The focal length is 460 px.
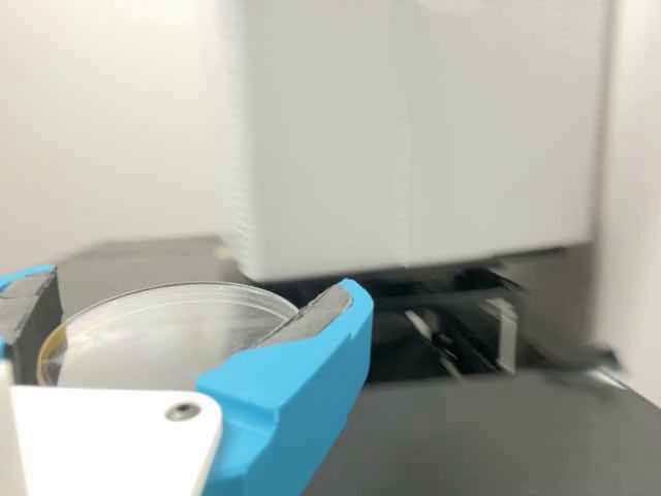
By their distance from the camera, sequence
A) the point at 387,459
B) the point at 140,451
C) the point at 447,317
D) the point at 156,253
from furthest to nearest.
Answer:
the point at 156,253, the point at 447,317, the point at 387,459, the point at 140,451

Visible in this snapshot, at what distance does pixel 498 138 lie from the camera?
0.38 m

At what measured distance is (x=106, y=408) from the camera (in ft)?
0.22

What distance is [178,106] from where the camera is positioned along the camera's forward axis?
3.294 ft

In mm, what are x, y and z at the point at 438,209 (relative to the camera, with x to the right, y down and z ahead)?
(89, -31, 383)

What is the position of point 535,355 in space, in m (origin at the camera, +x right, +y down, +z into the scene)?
(0.237, 0.125, 0.540)

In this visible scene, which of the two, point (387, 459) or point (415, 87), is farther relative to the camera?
point (415, 87)

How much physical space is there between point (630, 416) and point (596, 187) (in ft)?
0.92

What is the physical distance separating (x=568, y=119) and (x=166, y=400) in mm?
414

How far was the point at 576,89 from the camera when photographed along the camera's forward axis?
0.39 meters

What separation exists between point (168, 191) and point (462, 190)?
2.643 feet

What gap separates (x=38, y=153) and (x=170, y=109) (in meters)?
0.29

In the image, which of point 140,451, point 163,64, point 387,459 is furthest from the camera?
point 163,64

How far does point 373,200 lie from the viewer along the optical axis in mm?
370

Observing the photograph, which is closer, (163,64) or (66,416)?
(66,416)

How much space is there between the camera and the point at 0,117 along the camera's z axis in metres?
0.97

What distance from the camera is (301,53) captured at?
33.4 centimetres

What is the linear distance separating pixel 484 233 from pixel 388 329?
43.2cm

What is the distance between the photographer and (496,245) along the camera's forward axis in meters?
0.40

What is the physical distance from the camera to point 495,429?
0.21 meters

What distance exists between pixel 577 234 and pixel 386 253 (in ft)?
0.61

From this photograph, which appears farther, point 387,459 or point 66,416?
point 387,459

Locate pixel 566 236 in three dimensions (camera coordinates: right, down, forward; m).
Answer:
(0.214, -0.010, 0.424)
